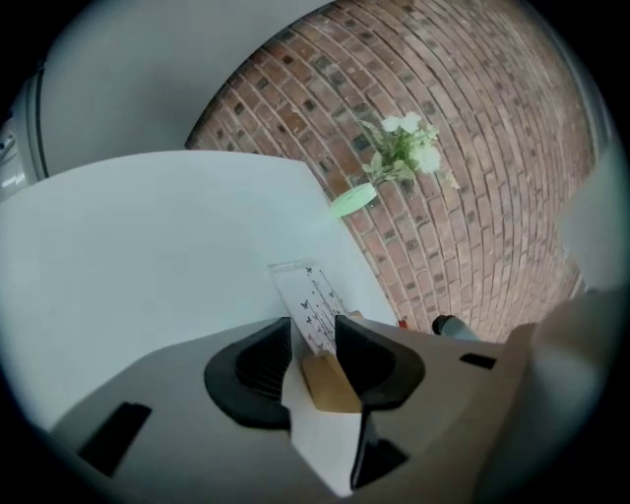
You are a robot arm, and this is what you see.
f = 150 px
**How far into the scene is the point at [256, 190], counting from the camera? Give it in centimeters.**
16.0

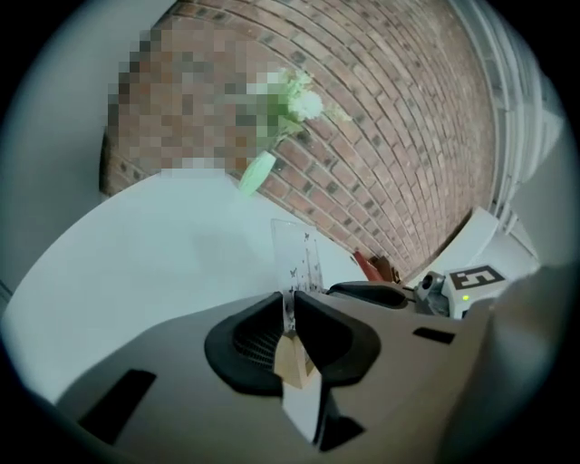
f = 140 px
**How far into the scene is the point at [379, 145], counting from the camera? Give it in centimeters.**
38.4

